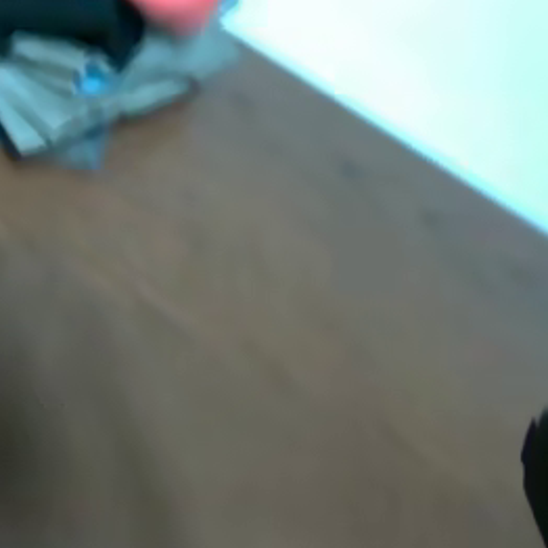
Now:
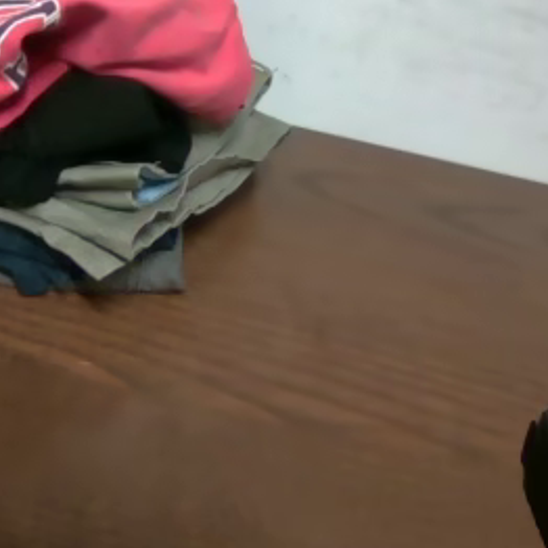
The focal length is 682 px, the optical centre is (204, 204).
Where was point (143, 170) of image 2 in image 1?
[89, 64]
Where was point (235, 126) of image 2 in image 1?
[187, 42]
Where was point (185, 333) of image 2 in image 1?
[85, 214]
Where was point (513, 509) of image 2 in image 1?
[296, 426]
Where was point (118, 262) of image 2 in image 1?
[42, 141]
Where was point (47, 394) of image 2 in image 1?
out of view
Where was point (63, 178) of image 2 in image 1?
[17, 50]
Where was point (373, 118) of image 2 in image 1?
[322, 62]
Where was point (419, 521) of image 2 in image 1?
[220, 416]
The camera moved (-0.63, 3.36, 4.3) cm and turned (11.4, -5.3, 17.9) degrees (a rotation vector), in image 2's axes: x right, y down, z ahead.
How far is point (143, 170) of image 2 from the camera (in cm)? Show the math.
Match in image 1: (89, 64)
Lens distortion: small
With the camera's turn undone = (89, 64) rotated by (-11.4, 5.3, -17.9) degrees = (138, 231)
Disparity in y = 231 - 170 = 61 px
Pixels from centre = 231 - 204 = 27 px
Depth = (focal length × move down - pixels from centre × move ahead) / disparity = (682 × 3.36 - 27 × 4.3) / 61 = (2291.52 - 116.1) / 61 = 2175.42 / 61 = 35.7 cm
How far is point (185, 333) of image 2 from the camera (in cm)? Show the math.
Match in image 1: (85, 214)
Lens distortion: small
With the camera's turn undone = (85, 214) rotated by (-11.4, 5.3, -17.9) degrees = (176, 376)
Disparity in y = 376 - 333 = 43 px
Pixels from centre = 376 - 204 = 172 px
Depth = (focal length × move down - pixels from centre × move ahead) / disparity = (682 × 3.36 - 172 × 4.3) / 43 = (2291.52 - 739.6) / 43 = 1551.92 / 43 = 36.1 cm
